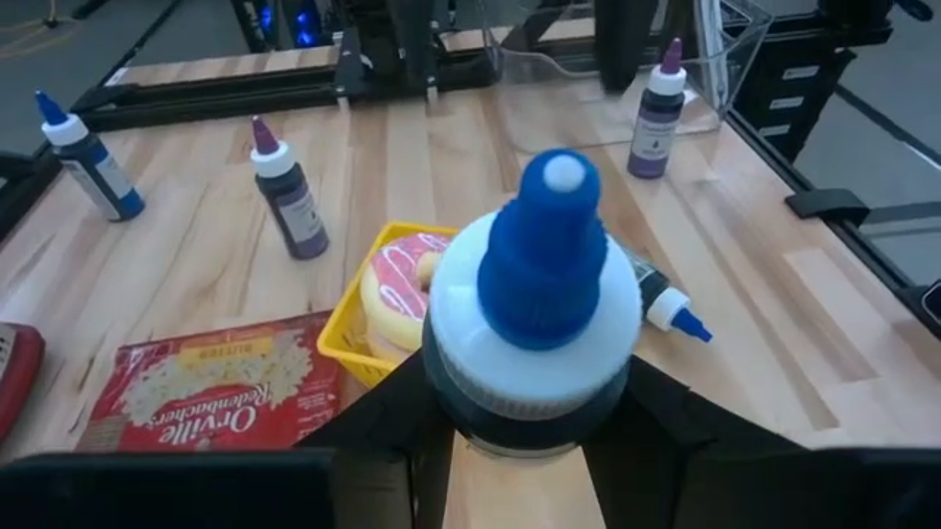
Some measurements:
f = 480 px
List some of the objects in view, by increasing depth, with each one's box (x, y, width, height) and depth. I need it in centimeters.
pink frosted donut: [360, 234, 90, 129], 27.4 cm
yellow plastic basket: [318, 222, 139, 166], 28.1 cm
red popcorn packet: [76, 312, 265, 139], 30.5 cm
purple capped bottle: [250, 116, 79, 144], 34.8 cm
purple capped bottle: [628, 38, 59, 141], 40.2 cm
clear plastic bin: [484, 0, 288, 153], 45.0 cm

